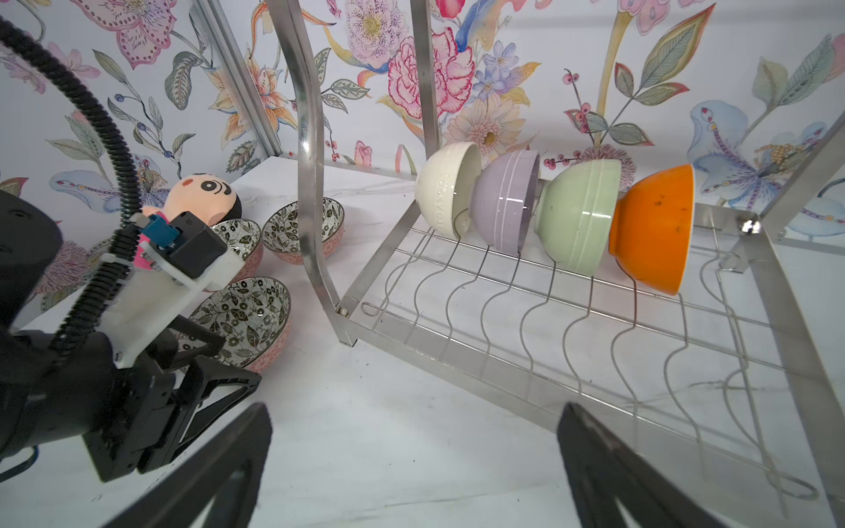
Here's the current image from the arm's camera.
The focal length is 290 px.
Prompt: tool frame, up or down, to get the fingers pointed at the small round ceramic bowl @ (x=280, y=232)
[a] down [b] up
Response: a

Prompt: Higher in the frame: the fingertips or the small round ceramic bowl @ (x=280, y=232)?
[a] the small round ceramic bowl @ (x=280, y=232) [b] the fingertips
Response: a

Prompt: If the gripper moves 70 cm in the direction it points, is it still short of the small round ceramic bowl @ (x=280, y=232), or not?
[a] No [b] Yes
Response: a

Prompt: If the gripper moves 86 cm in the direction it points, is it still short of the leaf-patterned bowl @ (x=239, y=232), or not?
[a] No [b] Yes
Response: a

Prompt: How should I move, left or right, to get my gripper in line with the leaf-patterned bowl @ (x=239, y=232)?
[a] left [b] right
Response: a

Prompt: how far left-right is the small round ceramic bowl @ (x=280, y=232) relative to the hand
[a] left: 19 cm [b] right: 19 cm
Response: a

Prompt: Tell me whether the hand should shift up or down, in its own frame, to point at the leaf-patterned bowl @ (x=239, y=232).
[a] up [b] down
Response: b

